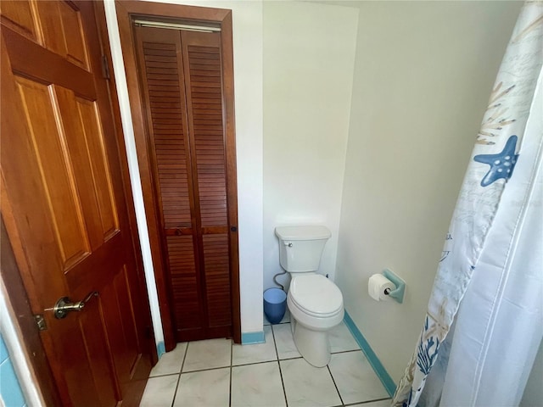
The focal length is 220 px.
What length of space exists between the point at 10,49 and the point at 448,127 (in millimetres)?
1503

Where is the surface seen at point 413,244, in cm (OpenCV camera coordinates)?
(74, 22, 113)

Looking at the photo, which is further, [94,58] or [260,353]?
[260,353]

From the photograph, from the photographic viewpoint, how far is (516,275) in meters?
0.63

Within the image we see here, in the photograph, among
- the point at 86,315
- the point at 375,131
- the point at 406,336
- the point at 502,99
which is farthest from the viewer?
the point at 375,131

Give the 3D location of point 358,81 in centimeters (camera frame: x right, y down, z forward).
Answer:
(64, -90, 159)

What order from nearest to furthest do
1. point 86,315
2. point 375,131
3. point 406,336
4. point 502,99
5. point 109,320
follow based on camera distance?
point 502,99 → point 86,315 → point 109,320 → point 406,336 → point 375,131

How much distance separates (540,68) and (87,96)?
1.47m

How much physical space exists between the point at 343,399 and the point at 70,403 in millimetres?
1300

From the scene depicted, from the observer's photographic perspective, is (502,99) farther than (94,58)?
No

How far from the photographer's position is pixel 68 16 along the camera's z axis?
2.61ft

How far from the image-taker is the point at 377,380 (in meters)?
1.37

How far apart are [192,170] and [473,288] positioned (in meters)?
1.39

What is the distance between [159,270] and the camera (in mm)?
1369

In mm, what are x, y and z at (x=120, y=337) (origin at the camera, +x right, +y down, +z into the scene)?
(-740, 660, 1058)

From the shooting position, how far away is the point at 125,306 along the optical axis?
112 centimetres

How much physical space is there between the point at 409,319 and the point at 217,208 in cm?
127

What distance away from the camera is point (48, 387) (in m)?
0.64

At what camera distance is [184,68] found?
1.17 metres

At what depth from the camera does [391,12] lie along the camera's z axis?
4.09 ft

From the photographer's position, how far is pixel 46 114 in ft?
2.21

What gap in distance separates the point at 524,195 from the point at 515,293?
0.29 meters

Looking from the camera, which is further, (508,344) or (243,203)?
(243,203)
